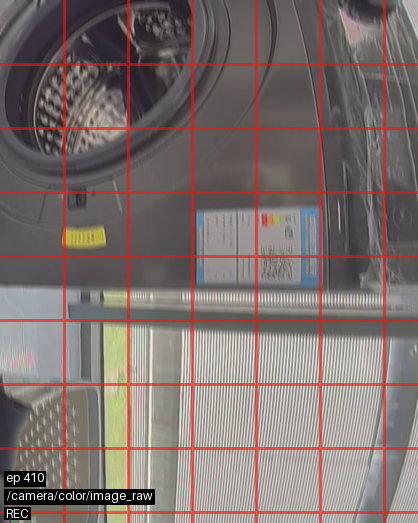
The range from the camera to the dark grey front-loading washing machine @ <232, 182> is 292 millimeters.
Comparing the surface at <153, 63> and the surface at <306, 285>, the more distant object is the surface at <153, 63>.
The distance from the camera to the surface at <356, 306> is 896 millimeters.
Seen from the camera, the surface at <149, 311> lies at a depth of 978 millimeters.
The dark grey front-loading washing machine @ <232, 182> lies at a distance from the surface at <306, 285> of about 111 millimeters.
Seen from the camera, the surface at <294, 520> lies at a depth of 990 millimeters.
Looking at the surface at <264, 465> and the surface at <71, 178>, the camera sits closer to the surface at <71, 178>.
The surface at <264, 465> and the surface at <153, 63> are 1268 millimeters apart.
